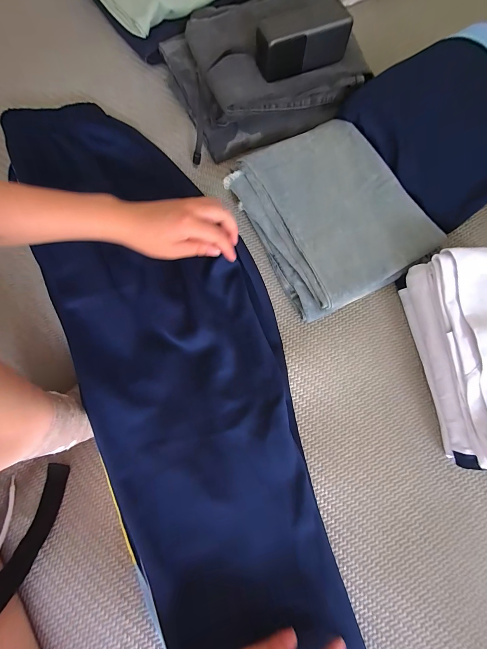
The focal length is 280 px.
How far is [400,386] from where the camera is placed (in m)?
0.386

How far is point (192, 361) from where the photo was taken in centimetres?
38.6

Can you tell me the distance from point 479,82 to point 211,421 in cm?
62.2

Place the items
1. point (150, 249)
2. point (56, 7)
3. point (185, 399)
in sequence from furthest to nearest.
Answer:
point (56, 7) > point (185, 399) > point (150, 249)

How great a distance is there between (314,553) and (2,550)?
37.7cm

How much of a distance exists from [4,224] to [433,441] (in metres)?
0.544

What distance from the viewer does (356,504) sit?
1.153ft

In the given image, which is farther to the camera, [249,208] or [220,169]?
[220,169]

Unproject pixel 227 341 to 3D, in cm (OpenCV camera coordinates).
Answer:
(-2.1, 2.4, 38.1)

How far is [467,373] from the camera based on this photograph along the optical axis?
1.044 ft

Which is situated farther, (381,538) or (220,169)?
(220,169)

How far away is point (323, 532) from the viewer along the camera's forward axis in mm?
329

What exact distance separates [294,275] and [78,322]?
1.004ft

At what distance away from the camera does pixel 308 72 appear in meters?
0.431

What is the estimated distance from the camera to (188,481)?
34.0cm

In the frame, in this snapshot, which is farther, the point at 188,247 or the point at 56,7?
the point at 56,7

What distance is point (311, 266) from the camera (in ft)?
1.237

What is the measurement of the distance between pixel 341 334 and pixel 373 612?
0.328 metres

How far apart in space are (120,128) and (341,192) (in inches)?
14.01

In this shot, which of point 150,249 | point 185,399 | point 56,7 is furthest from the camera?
point 56,7

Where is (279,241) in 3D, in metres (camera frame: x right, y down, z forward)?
(0.051, -0.119, 0.400)

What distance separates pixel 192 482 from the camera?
340 mm

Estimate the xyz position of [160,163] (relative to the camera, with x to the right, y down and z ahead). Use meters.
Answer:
(-0.132, -0.257, 0.445)
